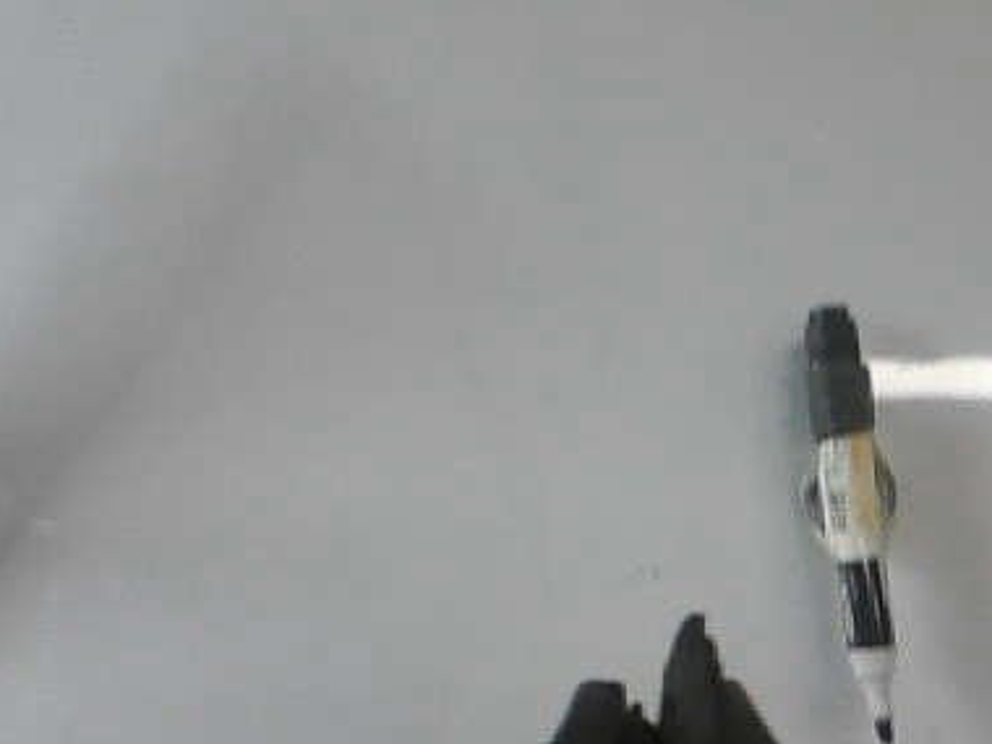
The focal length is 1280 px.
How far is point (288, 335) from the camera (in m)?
0.418
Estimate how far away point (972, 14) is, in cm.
40.3
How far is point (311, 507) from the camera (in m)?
0.419
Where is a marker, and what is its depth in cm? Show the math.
Pixel: (839, 382)
Endpoints: (832, 305), (880, 741)
Size in the image = sqrt((880 - 832)^2 + (741 - 305)^2) = 439 px
Actual size: about 13.5 cm
Depth = focal length * actual size / size in the image = 1280 * 13.5 / 439 = 39.4 cm
